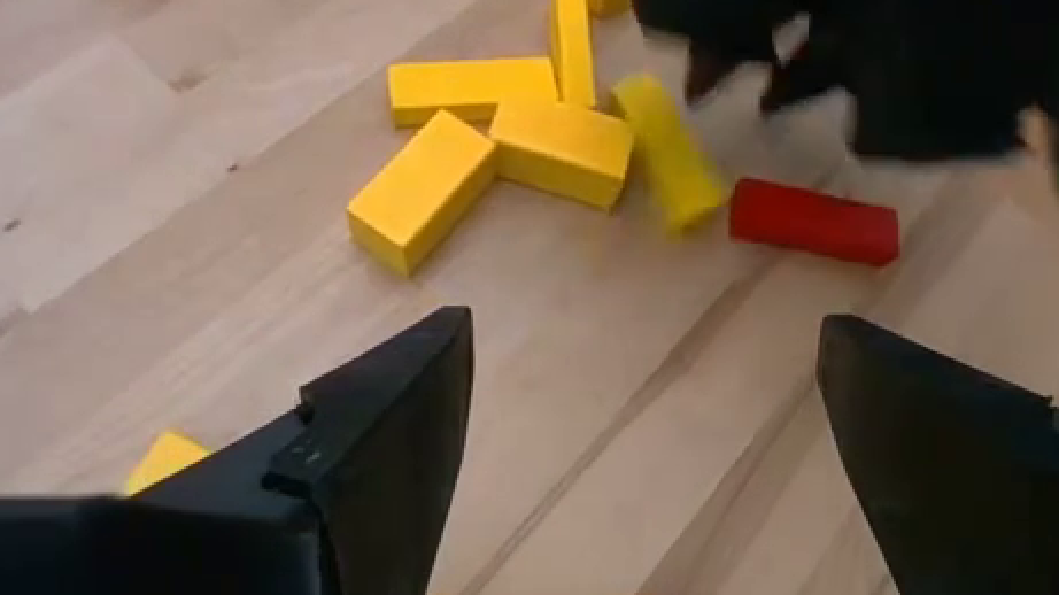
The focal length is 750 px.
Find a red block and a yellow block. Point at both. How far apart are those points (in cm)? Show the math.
Red block: pixel (786, 217), depth ≈ 33.3 cm
Yellow block: pixel (403, 214), depth ≈ 29.1 cm
Difference across the image ≈ 16.2 cm
Depth difference = 33.3 - 29.1 = 4.2 cm
Distance = √(difference across the image² + depth difference²) = √(16.2² + 4.2²) = 16.7 cm
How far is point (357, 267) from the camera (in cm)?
30.8
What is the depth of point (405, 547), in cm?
7.9
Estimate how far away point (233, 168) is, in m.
0.318
